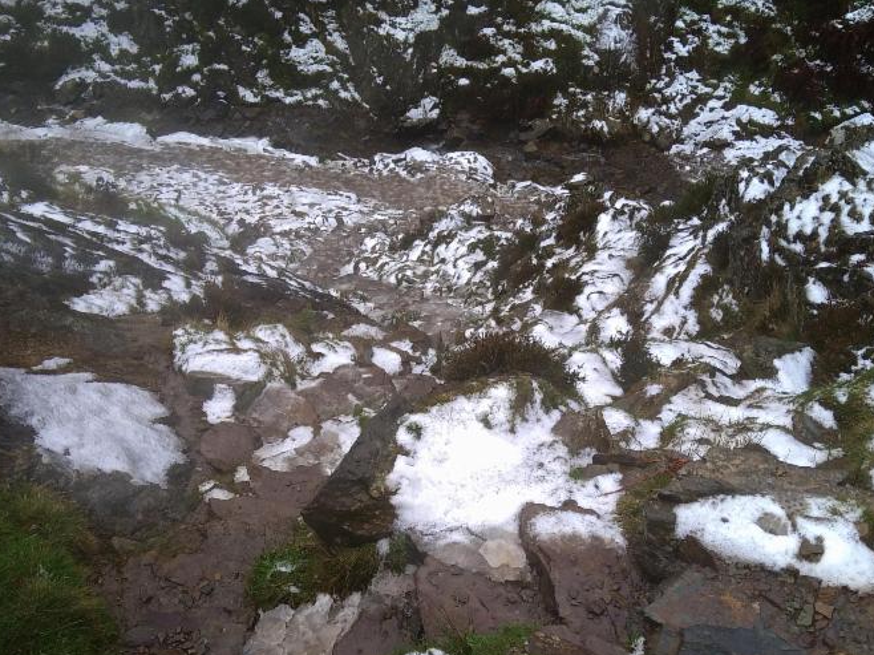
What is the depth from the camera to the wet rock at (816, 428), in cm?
418.8
